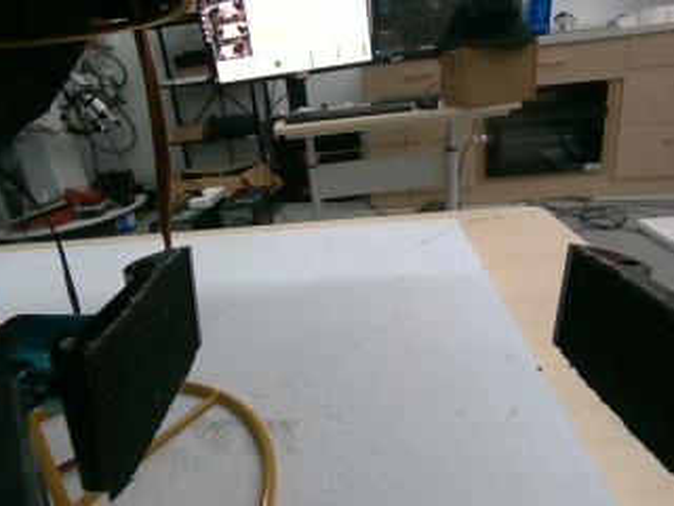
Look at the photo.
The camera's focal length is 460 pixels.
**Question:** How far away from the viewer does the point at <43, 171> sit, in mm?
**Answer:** 2779 mm

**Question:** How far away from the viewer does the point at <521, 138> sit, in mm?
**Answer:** 2639 mm

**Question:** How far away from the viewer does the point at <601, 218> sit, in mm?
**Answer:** 2347 mm

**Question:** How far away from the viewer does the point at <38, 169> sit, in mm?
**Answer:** 2776 mm

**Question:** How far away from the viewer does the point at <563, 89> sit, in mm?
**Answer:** 2516 mm

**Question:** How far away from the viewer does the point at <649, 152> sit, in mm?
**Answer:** 2503 mm

